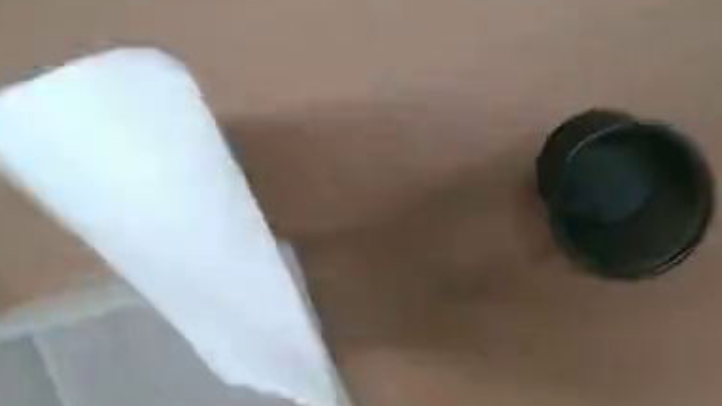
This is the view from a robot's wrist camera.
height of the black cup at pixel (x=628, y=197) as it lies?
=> 9.7 cm.
